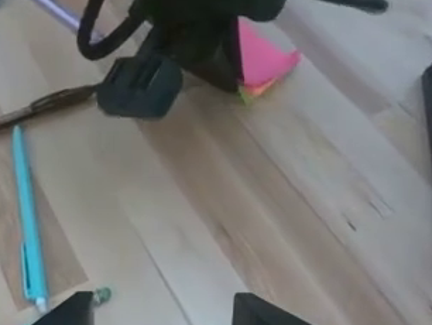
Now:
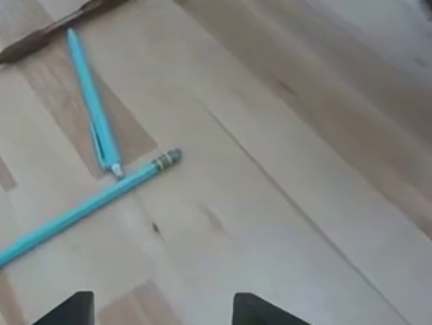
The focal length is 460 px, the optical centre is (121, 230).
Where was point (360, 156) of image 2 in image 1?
hidden
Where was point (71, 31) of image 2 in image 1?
[17, 129]
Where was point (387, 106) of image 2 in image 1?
[317, 269]
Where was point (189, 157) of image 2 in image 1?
[119, 298]
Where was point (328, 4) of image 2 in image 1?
[275, 146]
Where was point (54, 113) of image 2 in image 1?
out of view
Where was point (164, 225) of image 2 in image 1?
out of view
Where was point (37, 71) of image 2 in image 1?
out of view
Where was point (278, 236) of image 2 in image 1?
out of view
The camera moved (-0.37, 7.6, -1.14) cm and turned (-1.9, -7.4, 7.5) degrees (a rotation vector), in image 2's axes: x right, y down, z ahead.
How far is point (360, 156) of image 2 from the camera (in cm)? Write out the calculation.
In image 1: hidden, so can't triangulate
Depth by eye ≈ 27.8 cm
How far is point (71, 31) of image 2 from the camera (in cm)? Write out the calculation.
In image 1: (17, 129)
Lens distortion: small
Corrected for the turn = (17, 129) rotated by (1.9, 7.4, -7.5) degrees = (64, 126)
Parallax in y = 126 - 31 = 95 px
Pixels from centre = 126 - 230 = -104 px
Depth = (focal length * move down - pixels from centre * move ahead) / parallax = (460 * 7.6 - (-104) * (-1.14)) / 95 = (3496 - 118.56) / 95 = 3377.44 / 95 = 35.6 cm
